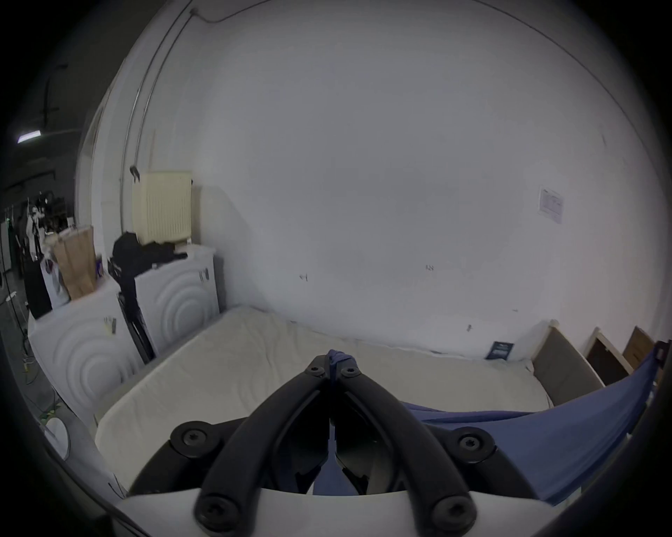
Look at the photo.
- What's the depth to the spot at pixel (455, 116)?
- 65.1 cm
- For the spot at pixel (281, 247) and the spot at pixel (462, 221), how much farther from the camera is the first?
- 29.2 cm
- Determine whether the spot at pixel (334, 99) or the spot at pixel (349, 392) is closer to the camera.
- The spot at pixel (349, 392)
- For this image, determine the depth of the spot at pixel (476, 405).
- 59.6 cm
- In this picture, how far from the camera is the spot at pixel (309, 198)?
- 96.9 cm
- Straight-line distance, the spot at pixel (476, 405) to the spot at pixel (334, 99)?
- 160.5 cm
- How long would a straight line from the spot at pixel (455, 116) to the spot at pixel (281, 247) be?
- 115.3 cm
